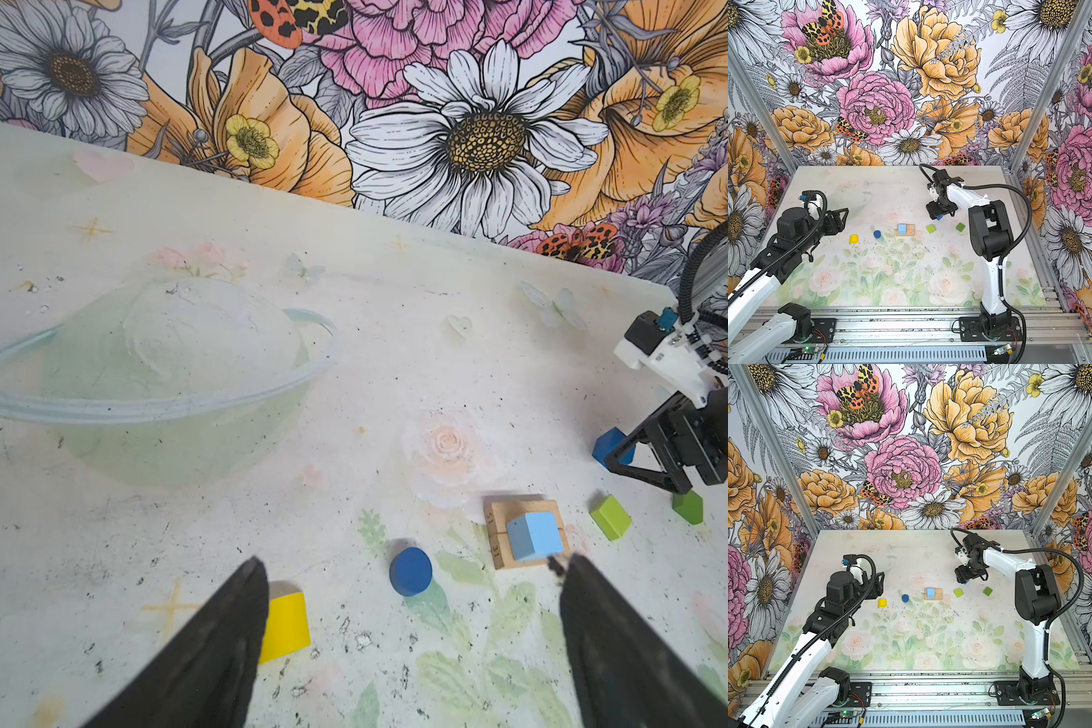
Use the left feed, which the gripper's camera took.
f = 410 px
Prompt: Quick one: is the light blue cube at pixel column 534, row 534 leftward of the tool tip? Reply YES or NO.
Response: NO.

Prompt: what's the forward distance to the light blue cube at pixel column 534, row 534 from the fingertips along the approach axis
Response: Roughly 0.170 m.

